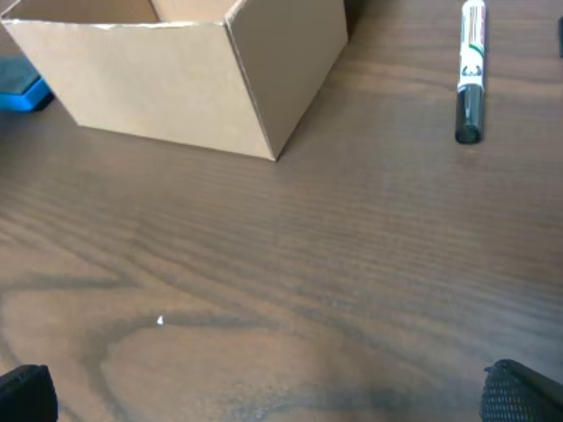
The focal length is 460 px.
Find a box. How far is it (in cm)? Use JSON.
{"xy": [180, 61], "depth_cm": 24.8}
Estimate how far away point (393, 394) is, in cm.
19.6
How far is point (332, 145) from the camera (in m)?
0.293
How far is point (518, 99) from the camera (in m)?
0.275
